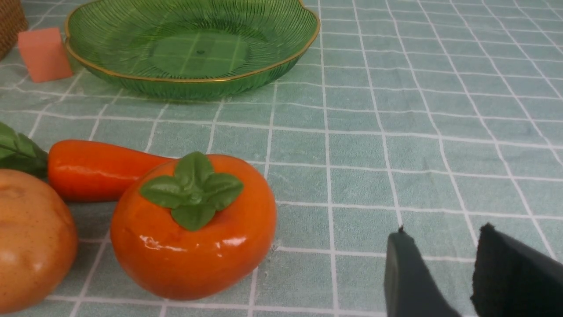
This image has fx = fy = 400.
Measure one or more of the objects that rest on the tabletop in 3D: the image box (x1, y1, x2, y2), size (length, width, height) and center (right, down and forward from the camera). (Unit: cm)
- orange persimmon: [110, 152, 277, 300], [8.4, 7.0, 6.2], [-4.5, 4.4, 22.4] cm

